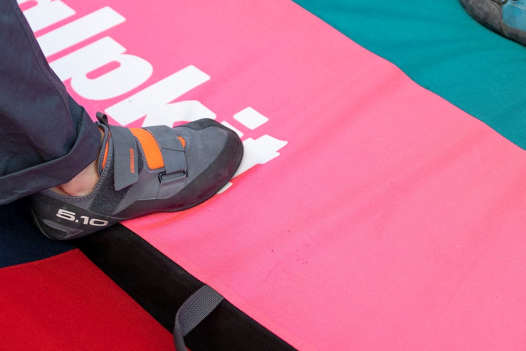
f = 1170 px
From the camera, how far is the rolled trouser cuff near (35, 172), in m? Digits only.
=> 1.24
